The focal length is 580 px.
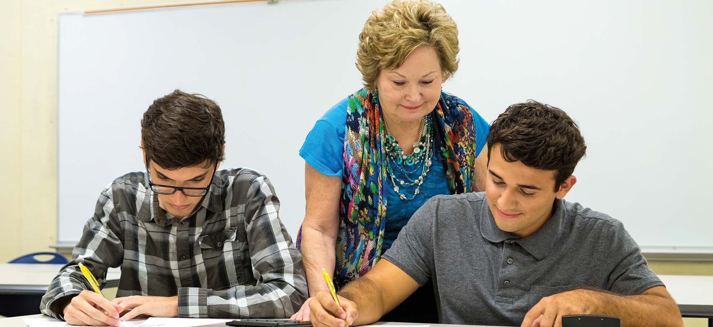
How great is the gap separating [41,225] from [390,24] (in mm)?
3246

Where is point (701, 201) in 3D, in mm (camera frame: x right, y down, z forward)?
(1821, 199, 3043)

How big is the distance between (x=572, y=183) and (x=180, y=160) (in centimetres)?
103

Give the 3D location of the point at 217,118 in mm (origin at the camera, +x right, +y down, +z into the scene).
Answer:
(-395, -129, 1644)

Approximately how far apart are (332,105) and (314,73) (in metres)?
0.23

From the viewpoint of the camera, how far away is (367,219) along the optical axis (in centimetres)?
180

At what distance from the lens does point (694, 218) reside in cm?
305

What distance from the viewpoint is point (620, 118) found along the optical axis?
123 inches

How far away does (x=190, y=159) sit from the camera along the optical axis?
1.52 m

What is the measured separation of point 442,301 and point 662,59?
2.23 metres

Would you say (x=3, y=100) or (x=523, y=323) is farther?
(x=3, y=100)

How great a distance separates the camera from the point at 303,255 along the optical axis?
177 centimetres

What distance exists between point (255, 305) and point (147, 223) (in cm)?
46

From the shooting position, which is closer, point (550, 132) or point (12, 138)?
point (550, 132)

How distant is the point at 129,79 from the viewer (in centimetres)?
372

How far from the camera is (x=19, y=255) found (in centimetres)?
398

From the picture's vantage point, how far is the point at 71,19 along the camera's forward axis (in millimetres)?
3791

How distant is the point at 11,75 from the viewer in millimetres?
3932

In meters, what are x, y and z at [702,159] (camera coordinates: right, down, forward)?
(1.82, -0.02, 3.04)

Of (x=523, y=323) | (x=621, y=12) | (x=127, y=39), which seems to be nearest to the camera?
(x=523, y=323)

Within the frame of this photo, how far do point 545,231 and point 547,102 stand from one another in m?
1.85

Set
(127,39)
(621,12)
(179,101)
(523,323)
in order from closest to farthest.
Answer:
(523,323), (179,101), (621,12), (127,39)
